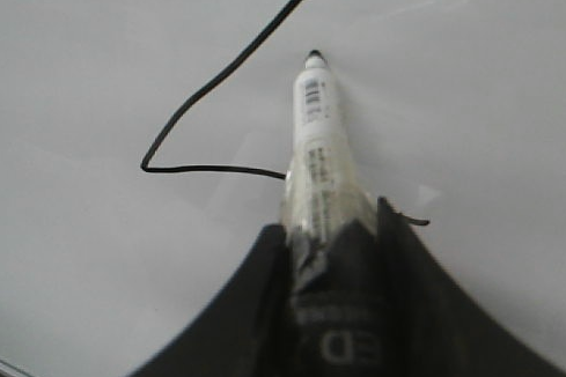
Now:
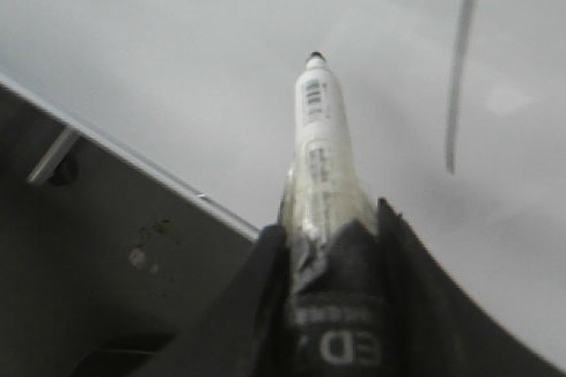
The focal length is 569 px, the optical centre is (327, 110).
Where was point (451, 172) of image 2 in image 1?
hidden
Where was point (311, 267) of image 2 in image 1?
on the gripper
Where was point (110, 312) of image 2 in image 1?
out of view
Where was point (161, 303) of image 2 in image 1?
out of view
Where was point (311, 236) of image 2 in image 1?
moved
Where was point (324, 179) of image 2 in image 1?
moved
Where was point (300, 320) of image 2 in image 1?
on the gripper
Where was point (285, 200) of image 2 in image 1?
moved
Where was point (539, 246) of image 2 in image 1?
out of view
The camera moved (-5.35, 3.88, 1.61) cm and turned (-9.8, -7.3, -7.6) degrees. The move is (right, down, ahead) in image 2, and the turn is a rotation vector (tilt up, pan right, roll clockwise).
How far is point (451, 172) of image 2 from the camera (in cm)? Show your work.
Same point in image 1: hidden, so can't triangulate
Depth by eye ~ 28.1 cm
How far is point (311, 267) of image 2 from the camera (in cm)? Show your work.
Same point in image 1: it moves with the camera, so can't triangulate
Depth by eye ~ 9.2 cm
